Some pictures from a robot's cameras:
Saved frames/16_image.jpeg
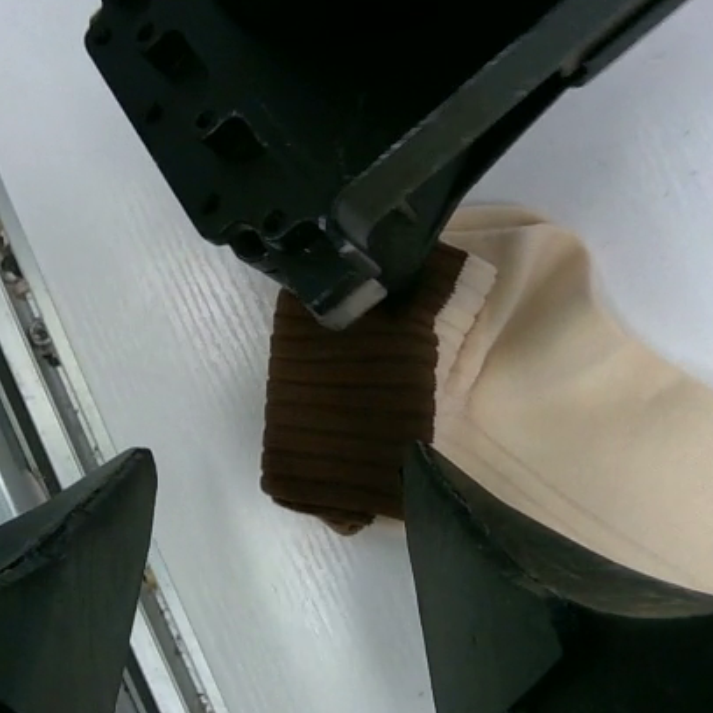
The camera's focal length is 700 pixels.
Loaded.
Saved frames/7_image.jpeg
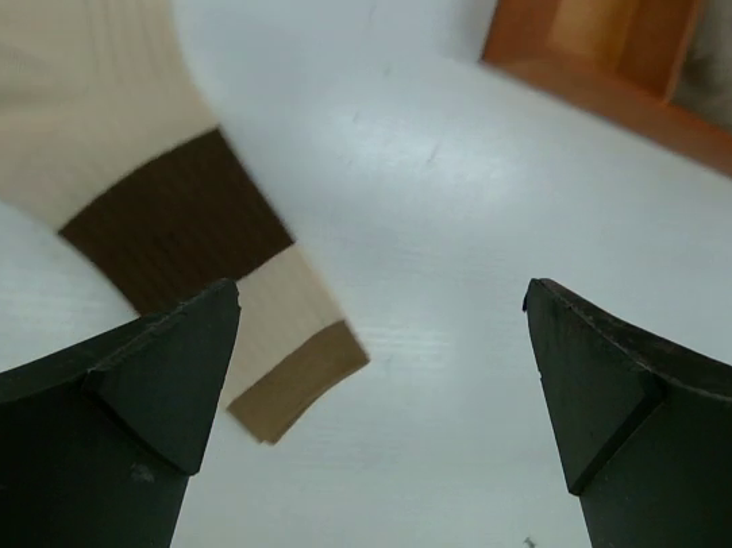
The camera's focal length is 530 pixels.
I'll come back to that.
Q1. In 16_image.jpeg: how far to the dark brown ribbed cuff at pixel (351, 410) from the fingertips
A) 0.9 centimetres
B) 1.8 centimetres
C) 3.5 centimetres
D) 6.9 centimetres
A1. C)

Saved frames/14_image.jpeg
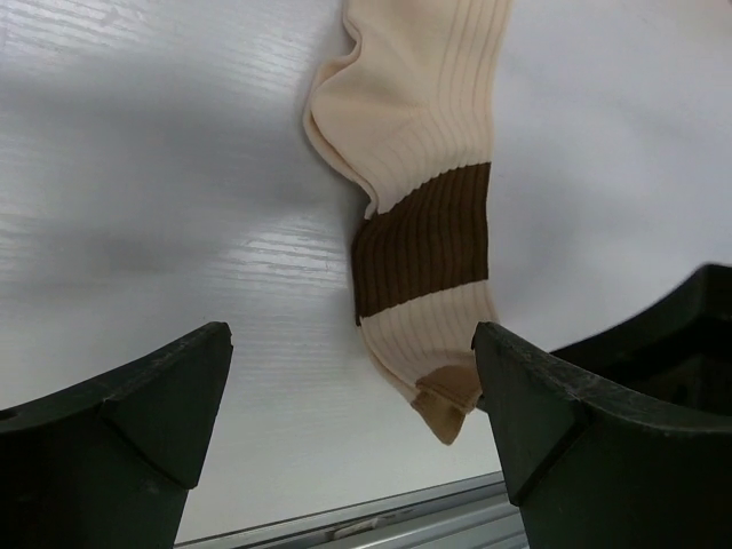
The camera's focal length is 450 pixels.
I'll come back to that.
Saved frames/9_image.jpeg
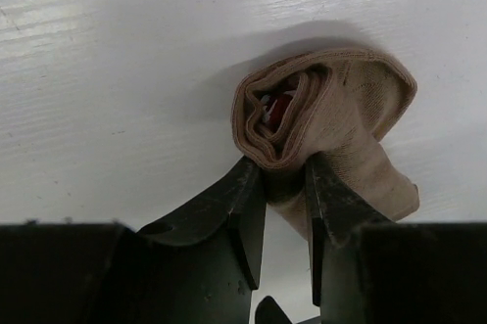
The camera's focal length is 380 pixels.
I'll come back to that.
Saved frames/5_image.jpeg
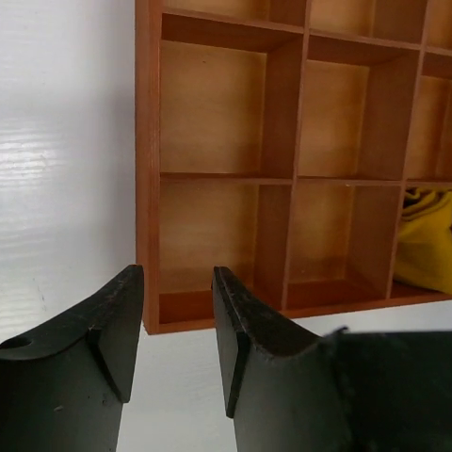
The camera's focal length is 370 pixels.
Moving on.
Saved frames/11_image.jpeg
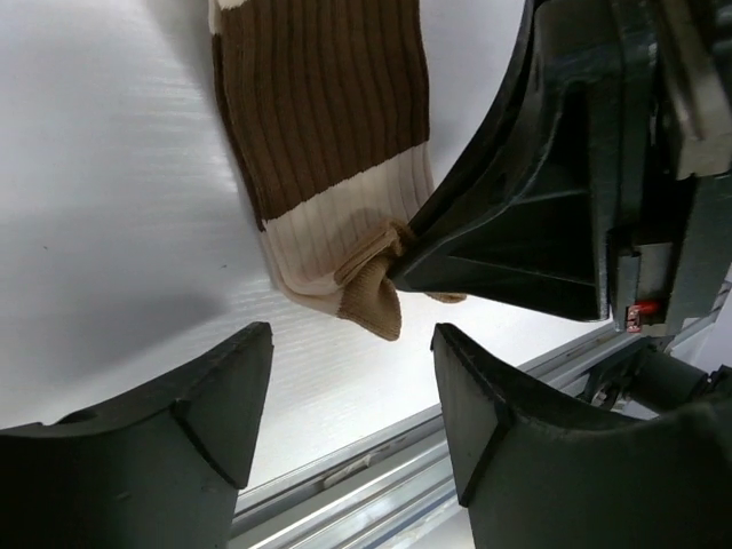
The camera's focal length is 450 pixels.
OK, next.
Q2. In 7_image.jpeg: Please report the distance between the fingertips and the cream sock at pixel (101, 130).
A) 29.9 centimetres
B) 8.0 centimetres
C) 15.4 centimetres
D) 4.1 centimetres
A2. C)

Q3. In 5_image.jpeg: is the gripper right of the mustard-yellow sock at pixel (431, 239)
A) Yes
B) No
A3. B)

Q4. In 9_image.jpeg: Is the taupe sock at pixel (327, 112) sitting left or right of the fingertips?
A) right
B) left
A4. A)

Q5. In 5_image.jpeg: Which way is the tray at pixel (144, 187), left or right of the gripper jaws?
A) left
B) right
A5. A)

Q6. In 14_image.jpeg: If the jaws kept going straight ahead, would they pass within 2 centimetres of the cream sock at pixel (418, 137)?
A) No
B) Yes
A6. A)

